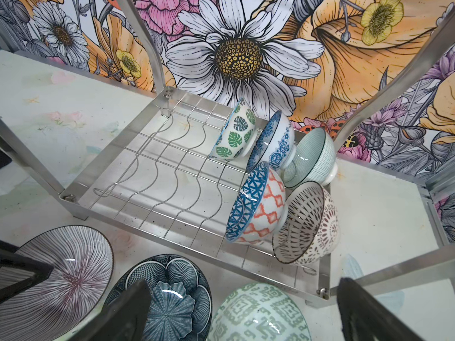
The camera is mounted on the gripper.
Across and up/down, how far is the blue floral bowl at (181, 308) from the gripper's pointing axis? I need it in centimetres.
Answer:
Left by 7.7 centimetres, then down by 15.8 centimetres
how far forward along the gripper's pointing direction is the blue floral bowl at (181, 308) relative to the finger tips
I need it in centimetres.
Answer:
8.8 centimetres
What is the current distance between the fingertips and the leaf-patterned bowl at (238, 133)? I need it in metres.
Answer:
0.244 metres
